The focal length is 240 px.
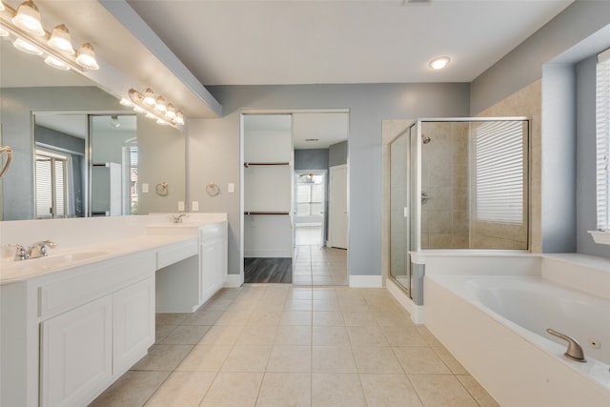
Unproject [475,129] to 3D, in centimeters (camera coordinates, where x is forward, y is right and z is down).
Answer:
(263, 188, -82)

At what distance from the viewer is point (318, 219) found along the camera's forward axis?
7.65m

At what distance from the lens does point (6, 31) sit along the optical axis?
1.24 m

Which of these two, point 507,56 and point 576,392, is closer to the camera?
point 576,392

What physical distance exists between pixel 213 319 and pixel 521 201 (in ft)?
10.1

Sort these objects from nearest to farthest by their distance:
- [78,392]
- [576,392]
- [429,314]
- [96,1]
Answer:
[576,392], [78,392], [96,1], [429,314]

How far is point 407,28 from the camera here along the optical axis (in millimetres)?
2037

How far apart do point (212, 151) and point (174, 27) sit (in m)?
1.32

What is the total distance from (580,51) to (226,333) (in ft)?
11.7

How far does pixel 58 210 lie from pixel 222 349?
1.44 metres

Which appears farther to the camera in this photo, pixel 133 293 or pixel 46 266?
pixel 133 293

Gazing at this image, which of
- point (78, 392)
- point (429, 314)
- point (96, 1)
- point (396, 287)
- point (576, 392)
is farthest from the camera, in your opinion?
point (396, 287)

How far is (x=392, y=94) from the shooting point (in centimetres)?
301

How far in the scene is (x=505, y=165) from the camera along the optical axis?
2.39 metres

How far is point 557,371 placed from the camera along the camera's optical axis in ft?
3.18

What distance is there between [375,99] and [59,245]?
3.29m

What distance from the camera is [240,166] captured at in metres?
3.05

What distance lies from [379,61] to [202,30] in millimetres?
1742

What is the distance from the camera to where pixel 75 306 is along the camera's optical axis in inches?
42.8

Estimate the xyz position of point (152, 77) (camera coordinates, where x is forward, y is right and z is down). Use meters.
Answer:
(2.08, -1.34, -1.10)

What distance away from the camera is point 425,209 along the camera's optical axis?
8.88 feet

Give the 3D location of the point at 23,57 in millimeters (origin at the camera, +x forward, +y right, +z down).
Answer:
(1366, -1617, -837)

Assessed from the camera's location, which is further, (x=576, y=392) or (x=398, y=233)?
(x=398, y=233)
